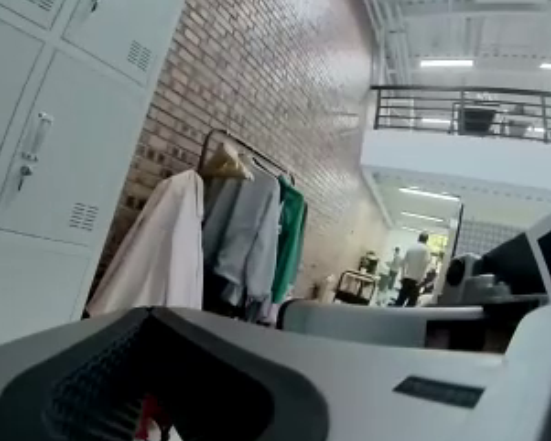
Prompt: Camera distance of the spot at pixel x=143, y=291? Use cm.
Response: 94.5 centimetres

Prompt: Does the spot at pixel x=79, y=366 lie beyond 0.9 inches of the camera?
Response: Yep

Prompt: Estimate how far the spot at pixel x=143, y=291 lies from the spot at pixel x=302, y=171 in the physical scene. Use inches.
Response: 81.1 inches

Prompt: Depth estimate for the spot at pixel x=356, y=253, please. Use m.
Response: 6.095 metres

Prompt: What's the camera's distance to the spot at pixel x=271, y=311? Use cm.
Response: 188.2 centimetres

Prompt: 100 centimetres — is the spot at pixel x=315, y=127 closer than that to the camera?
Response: Nope

